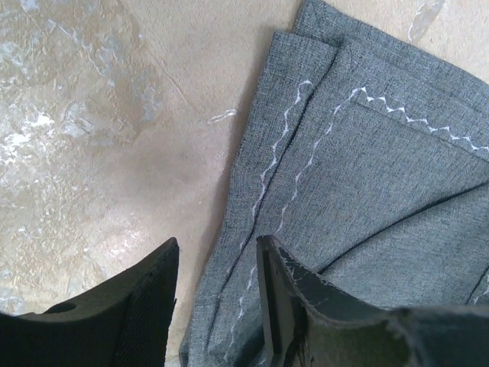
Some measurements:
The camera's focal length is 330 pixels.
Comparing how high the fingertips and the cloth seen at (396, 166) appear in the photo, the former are lower.
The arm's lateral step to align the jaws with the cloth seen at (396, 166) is 4.6 inches to the right.
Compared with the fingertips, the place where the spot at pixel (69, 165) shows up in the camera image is higher.
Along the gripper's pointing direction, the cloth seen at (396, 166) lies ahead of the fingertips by 3.3 inches.
